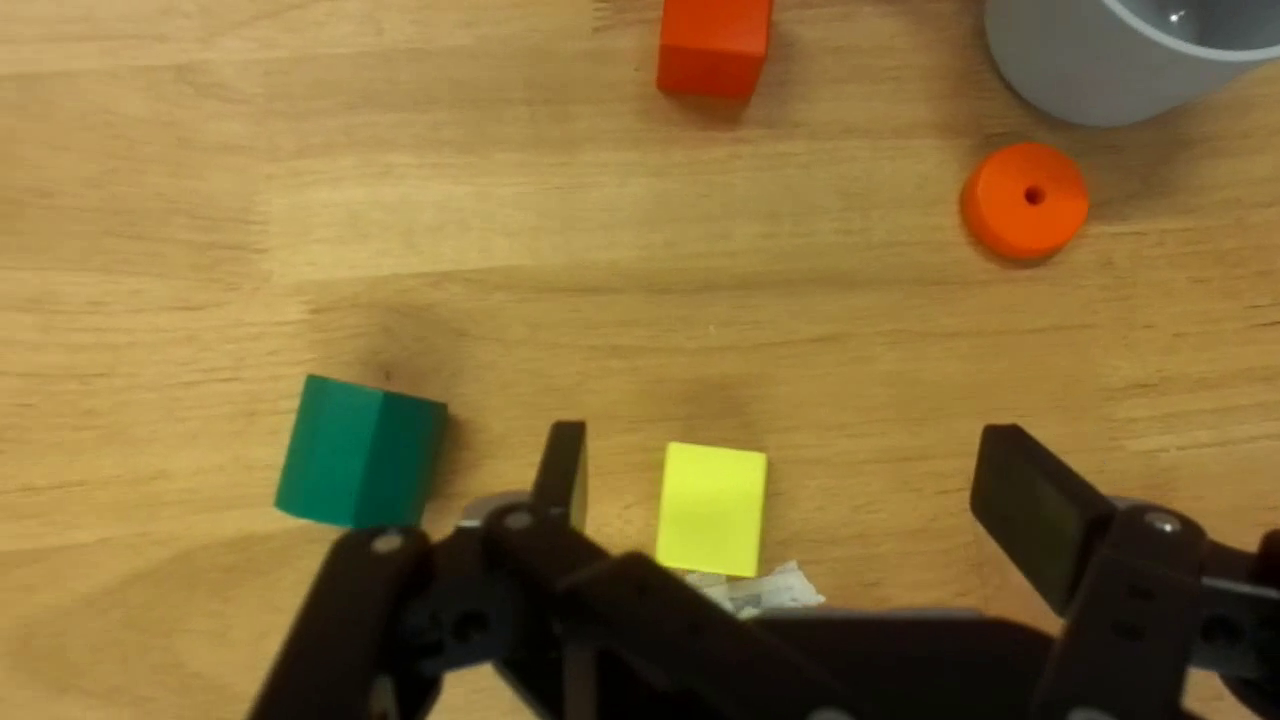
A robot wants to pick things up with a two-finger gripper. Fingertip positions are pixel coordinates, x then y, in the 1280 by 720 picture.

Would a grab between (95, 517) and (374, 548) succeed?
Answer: No

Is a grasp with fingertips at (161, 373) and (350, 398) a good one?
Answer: No

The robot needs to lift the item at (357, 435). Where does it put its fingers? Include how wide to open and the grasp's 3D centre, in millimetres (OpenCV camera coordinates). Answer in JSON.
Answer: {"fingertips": [[283, 434], [476, 471]], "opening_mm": 59, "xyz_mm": [-79, 27, 220]}

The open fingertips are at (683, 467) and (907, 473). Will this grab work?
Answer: No

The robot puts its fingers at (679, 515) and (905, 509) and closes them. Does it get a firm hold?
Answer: No

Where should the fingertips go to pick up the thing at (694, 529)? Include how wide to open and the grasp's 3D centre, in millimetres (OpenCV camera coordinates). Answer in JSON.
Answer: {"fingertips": [[619, 496], [784, 511]], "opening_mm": 50, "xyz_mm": [18, 43, 222]}

